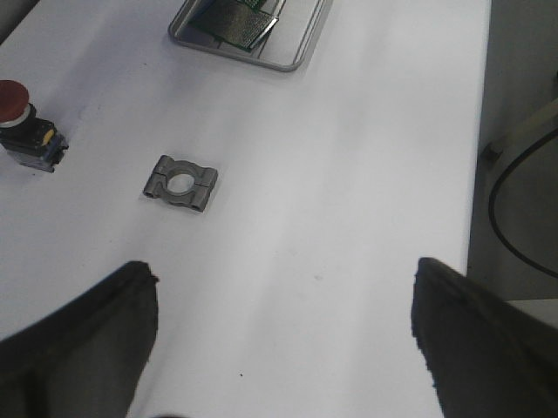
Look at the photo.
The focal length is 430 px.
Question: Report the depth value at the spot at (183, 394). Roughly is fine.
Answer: around 29 cm

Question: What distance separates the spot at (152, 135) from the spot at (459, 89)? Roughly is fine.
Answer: around 30 cm

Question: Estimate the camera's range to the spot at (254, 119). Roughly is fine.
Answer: around 41 cm

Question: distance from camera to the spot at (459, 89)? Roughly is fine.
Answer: around 43 cm

